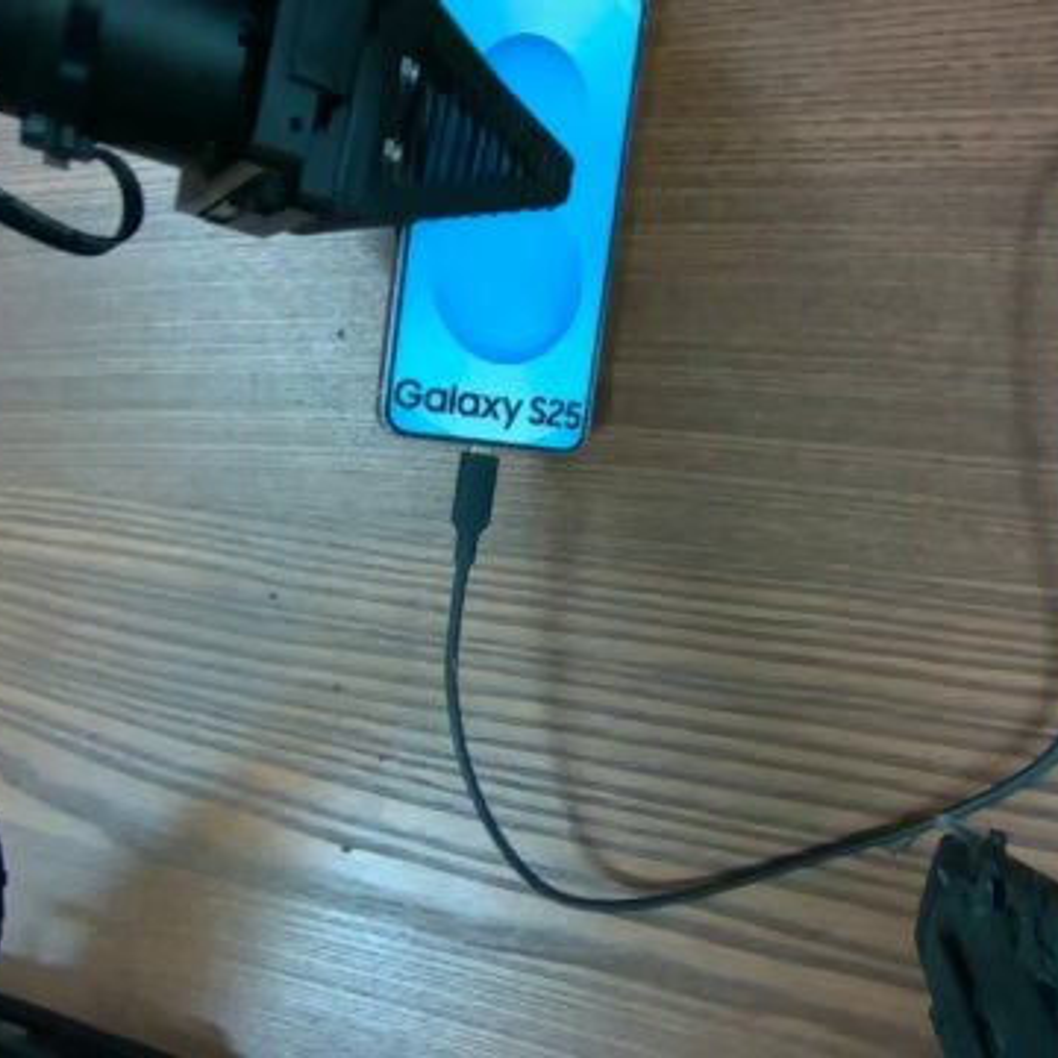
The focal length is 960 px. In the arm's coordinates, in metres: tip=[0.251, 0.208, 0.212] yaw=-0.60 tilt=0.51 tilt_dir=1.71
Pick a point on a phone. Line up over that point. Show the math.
Phone: at (504, 277)
Spot straight below the gripper: (716, 601)
Offset right in the picture ≈ -0.068 m
Offset up in the picture ≈ 0.104 m
Picture right, in the arm's axes = (cos(yaw), sin(yaw)) = (cos(-0.60), sin(-0.60)) = (0.825, -0.565)
Picture up, in the arm's axes = (-sin(yaw), cos(yaw)) = (0.565, 0.825)
Move = offset right * picture right + offset up * picture up = -0.068 * (0.825, -0.565) + 0.104 * (0.565, 0.825) = (0.003, 0.124) m
New position = tip + move = (0.251, 0.208) + (0.003, 0.124) = (0.254, 0.332) m
Distance to move = sqrt(0.003^2 + 0.124^2) = 0.124 m
Lined up to begin with (within 0.02 m)? 0.124 >= 0.02, so no
